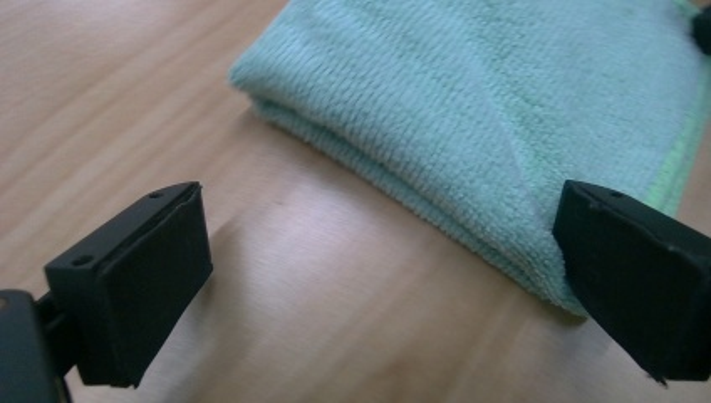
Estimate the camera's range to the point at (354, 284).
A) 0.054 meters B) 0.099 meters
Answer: B)
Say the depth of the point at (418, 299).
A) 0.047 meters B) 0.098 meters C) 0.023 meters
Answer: B)
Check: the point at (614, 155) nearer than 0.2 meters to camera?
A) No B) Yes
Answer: B)
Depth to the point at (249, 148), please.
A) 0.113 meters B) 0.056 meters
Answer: A)
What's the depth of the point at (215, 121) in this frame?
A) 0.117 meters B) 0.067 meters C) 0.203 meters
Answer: A)
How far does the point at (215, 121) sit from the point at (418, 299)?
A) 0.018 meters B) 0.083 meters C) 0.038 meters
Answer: B)
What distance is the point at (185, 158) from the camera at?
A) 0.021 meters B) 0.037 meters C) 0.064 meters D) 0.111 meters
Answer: D)
